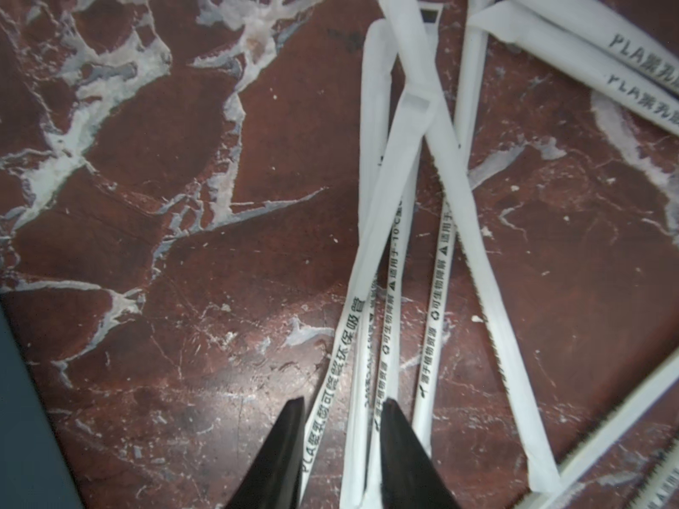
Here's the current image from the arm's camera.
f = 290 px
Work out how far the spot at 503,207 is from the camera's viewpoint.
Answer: Close to 13.3 centimetres.
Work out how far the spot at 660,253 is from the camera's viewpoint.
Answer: Close to 13.3 centimetres.
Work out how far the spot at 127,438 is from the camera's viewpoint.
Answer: Close to 15.6 centimetres.
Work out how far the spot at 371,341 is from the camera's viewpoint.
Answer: Close to 14.4 centimetres.
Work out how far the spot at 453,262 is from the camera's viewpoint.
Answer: Close to 13.7 centimetres.
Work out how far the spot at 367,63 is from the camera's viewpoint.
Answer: Close to 12.2 centimetres.
